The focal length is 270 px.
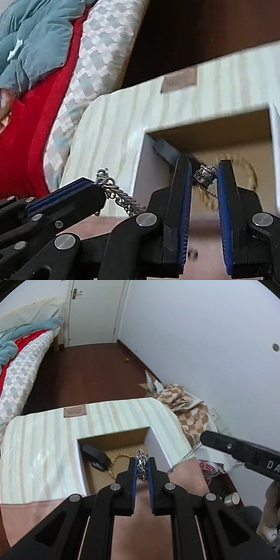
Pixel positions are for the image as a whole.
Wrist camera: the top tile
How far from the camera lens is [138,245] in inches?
2.86

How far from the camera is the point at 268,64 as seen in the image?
36.7cm

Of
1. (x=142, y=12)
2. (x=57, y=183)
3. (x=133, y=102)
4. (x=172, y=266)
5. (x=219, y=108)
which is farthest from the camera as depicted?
(x=142, y=12)

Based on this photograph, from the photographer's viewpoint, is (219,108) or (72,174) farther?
(72,174)

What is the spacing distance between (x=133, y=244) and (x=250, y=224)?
0.115ft

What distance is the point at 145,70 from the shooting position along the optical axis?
1.40m

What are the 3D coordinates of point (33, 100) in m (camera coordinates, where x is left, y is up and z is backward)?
(0.331, 0.107, -0.768)

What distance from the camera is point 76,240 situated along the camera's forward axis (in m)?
0.08

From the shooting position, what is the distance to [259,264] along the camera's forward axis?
6.3cm

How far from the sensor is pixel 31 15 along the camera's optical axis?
3.487 feet

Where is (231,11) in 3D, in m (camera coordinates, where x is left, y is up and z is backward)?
(-0.460, 0.665, -1.211)

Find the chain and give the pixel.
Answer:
(123, 197)

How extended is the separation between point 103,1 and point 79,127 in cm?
56.9

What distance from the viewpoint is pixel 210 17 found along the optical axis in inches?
51.04

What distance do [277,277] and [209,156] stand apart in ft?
1.05

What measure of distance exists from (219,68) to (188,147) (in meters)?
0.16

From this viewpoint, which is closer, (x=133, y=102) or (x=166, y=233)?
(x=166, y=233)

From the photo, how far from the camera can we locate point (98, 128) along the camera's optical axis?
22.57 inches
